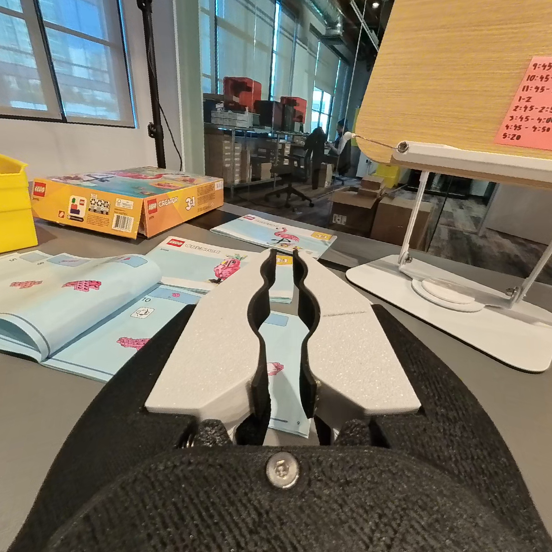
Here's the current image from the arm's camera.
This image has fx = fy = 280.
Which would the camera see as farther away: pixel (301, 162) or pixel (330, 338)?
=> pixel (301, 162)
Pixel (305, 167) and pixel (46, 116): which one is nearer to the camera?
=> Closer: pixel (46, 116)
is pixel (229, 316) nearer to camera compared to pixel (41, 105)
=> Yes.
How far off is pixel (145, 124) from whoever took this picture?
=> I'd estimate 10.5 feet.
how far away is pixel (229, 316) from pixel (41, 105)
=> Just about 11.2 feet.
